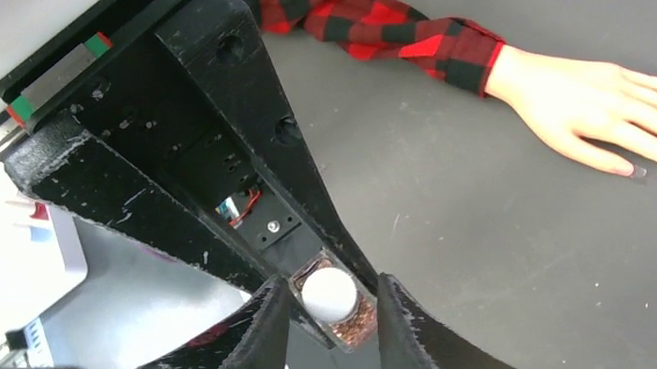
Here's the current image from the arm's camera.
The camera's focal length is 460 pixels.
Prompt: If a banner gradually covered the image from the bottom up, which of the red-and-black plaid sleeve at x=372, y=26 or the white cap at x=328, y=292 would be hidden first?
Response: The white cap

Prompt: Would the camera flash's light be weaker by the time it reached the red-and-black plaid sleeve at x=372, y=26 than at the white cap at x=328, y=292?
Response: Yes

